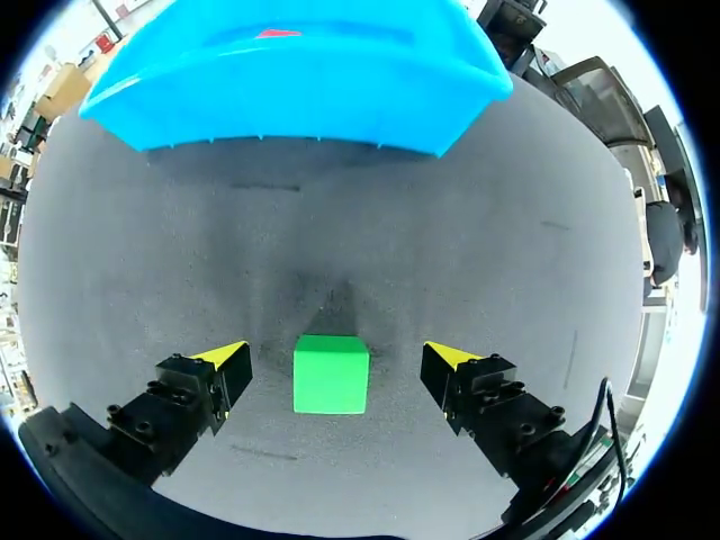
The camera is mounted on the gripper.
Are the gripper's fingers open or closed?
open
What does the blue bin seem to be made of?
It seems to be made of plastic.
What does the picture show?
A wide-angle view shows a green block between two black gripper fingers with yellow tips on a dark grey surface, with a blue bin beyond it and a cluttered room around the edges.
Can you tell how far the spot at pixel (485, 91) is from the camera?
6.2 cm.
